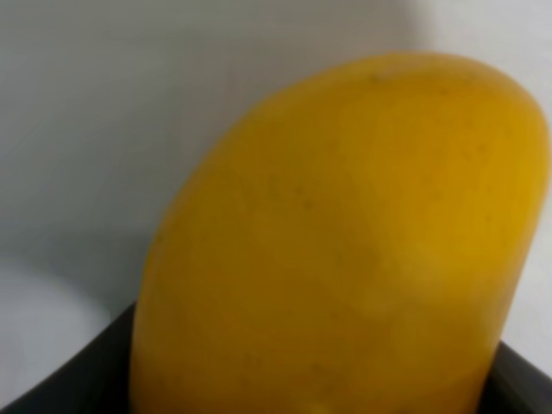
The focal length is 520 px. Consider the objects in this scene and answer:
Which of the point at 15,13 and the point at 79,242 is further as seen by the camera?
the point at 79,242

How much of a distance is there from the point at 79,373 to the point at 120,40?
0.07m

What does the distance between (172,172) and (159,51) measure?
2.7cm

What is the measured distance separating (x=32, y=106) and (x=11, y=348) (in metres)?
0.07

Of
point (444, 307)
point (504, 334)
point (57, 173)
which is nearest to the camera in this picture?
point (444, 307)

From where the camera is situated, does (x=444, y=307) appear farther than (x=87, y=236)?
No

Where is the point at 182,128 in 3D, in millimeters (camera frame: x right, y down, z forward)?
(-21, -17, 115)

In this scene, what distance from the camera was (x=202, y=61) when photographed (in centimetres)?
10.9

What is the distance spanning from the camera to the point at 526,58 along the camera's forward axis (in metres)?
0.11

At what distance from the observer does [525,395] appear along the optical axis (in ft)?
0.28

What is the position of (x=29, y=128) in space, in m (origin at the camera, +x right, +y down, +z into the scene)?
(-0.055, -0.017, 0.117)

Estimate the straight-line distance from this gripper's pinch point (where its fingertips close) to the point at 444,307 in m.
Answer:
0.05

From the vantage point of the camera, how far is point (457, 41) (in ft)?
0.35

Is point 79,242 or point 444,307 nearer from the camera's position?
point 444,307

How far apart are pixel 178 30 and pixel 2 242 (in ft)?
0.22

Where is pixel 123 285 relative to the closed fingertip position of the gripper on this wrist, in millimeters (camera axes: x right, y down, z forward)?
(-41, -10, 12)

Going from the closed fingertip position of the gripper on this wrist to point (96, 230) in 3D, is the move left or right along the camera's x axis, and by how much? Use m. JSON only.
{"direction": "left", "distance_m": 0.046}

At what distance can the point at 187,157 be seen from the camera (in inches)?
4.65

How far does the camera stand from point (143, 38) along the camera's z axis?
4.24 inches

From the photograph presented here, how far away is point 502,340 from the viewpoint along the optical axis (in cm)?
9.7

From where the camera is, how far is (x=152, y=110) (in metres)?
0.11

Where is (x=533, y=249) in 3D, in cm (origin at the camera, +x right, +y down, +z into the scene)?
(6.0, 1.0, 12.4)

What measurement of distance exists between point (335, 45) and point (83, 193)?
6.6cm

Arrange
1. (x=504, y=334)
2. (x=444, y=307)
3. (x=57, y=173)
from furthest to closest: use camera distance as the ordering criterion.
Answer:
(x=57, y=173)
(x=504, y=334)
(x=444, y=307)

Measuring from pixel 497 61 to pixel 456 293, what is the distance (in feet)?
0.18

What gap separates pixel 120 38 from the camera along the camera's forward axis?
108 millimetres
